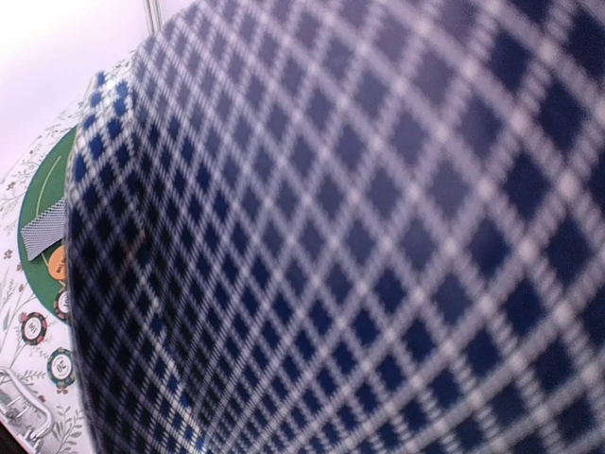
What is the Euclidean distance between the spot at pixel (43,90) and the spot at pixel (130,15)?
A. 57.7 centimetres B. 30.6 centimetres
B.
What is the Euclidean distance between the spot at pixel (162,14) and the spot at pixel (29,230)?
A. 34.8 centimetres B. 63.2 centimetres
B.
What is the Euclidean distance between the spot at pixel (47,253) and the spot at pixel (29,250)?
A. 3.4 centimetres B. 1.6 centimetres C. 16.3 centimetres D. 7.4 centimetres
A.
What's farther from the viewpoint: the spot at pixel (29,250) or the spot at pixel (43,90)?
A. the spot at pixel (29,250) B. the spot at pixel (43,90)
B.
